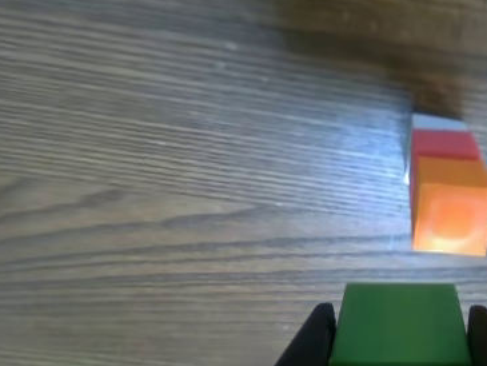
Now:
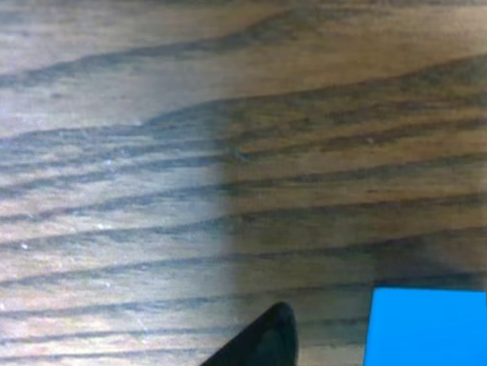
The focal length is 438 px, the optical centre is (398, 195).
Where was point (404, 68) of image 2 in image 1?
out of view
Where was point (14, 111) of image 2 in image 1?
[484, 258]
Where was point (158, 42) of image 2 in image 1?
out of view
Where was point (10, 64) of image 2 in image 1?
out of view
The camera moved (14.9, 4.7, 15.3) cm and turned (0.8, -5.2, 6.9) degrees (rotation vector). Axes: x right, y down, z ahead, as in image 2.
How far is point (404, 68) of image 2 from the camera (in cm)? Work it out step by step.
Match in image 1: out of view, so can't triangulate
Estimated depth ≈ 7.9 cm
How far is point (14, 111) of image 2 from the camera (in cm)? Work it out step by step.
Match in image 1: (484, 258)
Lens distortion: small
Corrected for the turn = (484, 258) rotated by (-0.8, 5.2, -6.9) degrees = (534, 252)
Shift in x = 534 − 14 = 520 px
Pixels from centre = 534 − 398 = 136 px
Depth = (focal length × move right − pixels from centre × move ahead) ÷ shift = (438 × 14.9 − 136 × 15.3) ÷ 520 = (6526.2 − 2080.8) ÷ 520 = 4445.4 ÷ 520 = 8.5 cm
